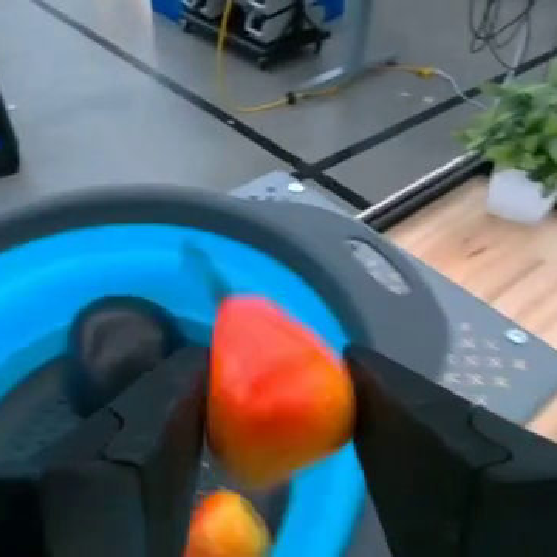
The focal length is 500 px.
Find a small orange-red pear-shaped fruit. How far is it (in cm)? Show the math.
Pixel: (280, 399)
Edges: (209, 392), (353, 392)
Span in the image = 353 − 209 = 144 px
Physical span ≈ 2.7 cm
Distance = focal length × physical span ÷ span in the image = 500 × 2.7 ÷ 144 = 9.4 cm
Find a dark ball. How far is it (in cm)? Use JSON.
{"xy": [126, 334], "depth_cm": 19.2}
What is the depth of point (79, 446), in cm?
6.2
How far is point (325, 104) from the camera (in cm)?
262.7
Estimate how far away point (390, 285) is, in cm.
17.9
